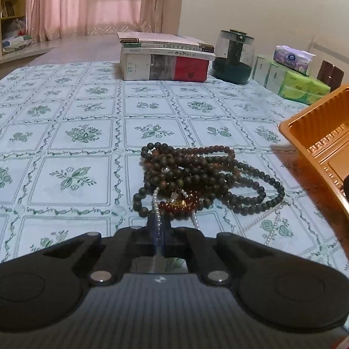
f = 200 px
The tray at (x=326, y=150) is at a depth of 263 mm.
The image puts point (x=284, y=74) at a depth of 459 mm.
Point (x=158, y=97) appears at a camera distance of 356 mm.
